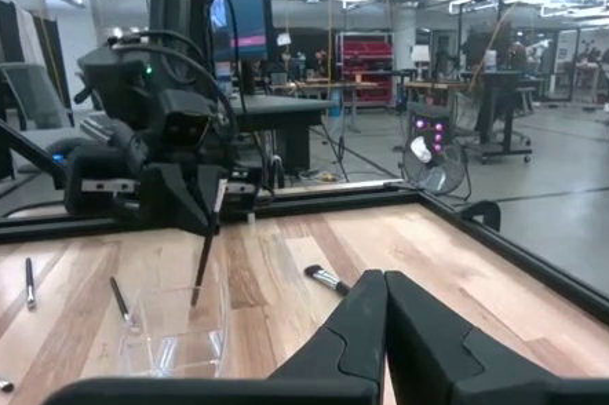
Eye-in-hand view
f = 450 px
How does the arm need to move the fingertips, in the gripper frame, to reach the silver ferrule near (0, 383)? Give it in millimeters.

Left: 285 mm, down: 201 mm, forward: 188 mm.

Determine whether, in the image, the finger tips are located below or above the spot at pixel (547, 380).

Above.

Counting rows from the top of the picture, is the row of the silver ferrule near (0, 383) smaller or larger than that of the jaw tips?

Larger.

